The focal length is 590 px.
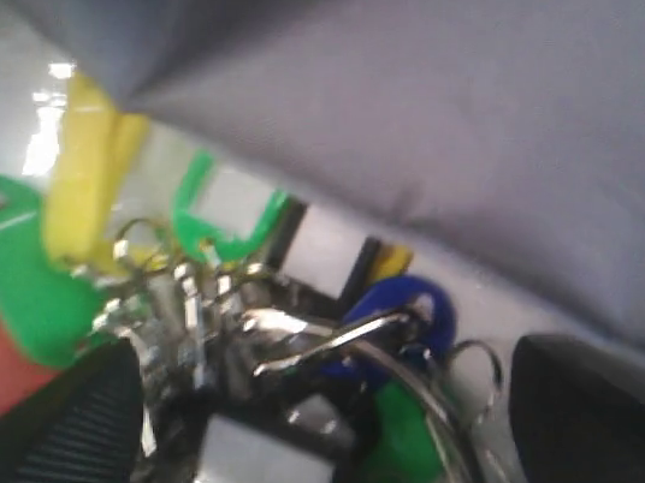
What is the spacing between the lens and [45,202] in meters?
0.127

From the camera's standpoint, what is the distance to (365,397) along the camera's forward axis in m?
0.112

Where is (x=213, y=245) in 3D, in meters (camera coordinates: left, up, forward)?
(0.022, -0.001, 0.120)

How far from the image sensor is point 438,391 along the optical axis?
0.366ft

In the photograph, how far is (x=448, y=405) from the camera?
0.111 m

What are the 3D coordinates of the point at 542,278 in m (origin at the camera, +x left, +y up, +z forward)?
(-0.043, -0.007, 0.117)

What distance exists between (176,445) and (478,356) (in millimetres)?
61

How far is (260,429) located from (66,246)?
5.7cm

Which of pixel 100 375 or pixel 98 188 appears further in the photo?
pixel 98 188

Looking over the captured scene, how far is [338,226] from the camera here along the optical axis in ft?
0.378

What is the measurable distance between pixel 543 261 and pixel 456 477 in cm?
4.4

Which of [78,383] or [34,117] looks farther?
[34,117]

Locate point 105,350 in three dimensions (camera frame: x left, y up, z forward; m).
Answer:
(0.040, -0.020, 0.110)

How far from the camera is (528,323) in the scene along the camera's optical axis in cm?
11.7

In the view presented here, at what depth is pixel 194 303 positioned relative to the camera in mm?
117

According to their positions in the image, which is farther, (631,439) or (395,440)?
(395,440)

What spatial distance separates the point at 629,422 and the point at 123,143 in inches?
4.09

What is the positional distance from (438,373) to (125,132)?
79 mm

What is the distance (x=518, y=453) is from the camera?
11.8cm

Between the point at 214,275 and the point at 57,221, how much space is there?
0.037 m

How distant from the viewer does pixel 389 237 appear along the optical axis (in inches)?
4.75
